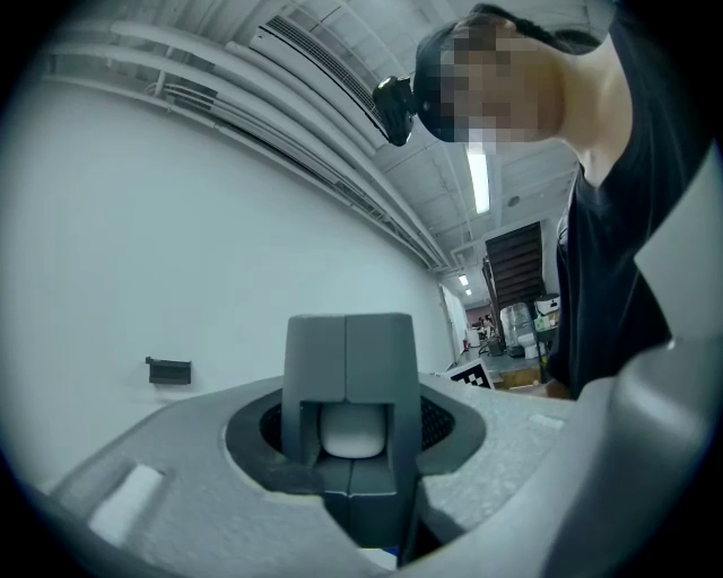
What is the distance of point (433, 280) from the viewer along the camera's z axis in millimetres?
3742

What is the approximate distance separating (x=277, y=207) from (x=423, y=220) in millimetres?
2215

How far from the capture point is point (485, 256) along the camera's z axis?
130.90 inches

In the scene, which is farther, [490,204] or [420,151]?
[490,204]

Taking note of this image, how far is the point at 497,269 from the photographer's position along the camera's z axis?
309.3 centimetres

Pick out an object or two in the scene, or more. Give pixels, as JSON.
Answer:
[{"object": "grey grip block", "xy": [347, 385]}]

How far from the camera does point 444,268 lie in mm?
3437

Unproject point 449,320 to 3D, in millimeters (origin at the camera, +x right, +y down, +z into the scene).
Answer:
(2176, 802, 3700)

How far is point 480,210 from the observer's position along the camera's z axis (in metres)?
1.791

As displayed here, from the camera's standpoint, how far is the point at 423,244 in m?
2.533

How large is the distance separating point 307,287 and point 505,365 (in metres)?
3.946

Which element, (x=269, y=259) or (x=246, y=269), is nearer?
(x=246, y=269)

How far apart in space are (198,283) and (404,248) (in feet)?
9.021

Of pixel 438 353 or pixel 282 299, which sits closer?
pixel 282 299

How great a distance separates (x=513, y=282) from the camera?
2964mm

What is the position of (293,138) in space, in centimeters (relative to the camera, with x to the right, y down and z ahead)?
(-48.3, -112.8, 101.0)

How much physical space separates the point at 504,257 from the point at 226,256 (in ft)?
14.486

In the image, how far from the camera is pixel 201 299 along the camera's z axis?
598 mm
